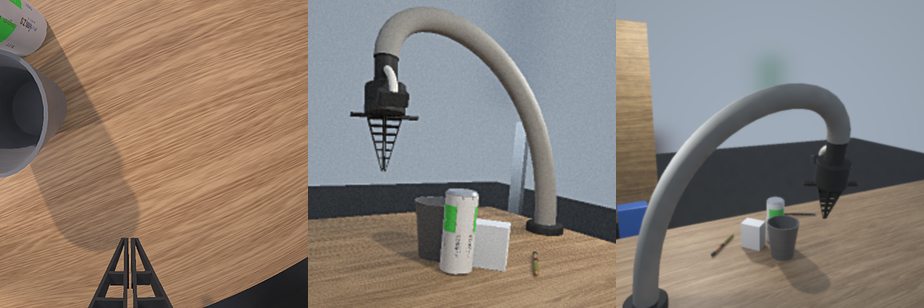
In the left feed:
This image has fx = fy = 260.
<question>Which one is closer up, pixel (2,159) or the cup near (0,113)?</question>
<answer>pixel (2,159)</answer>
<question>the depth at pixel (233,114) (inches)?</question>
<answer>10.4</answer>
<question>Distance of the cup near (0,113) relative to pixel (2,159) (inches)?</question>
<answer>2.5</answer>
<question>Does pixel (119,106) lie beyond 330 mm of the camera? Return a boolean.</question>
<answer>False</answer>
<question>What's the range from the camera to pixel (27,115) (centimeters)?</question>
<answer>24.5</answer>
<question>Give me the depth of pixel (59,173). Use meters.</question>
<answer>0.264</answer>
